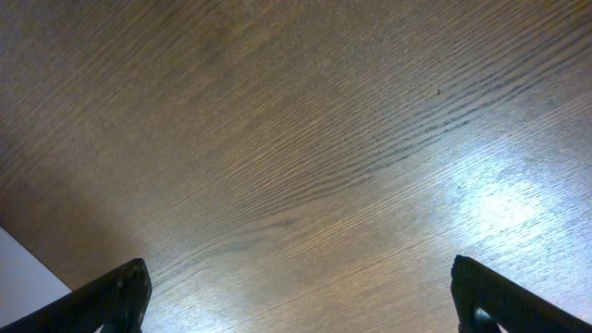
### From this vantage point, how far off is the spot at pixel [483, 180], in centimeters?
Close to 23.7 centimetres.

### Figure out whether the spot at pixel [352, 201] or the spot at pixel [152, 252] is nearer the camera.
The spot at pixel [352, 201] is closer.

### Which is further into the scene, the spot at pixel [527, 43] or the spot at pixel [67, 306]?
It would be the spot at pixel [527, 43].

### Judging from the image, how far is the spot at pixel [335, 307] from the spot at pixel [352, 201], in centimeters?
I get 11.9 centimetres.

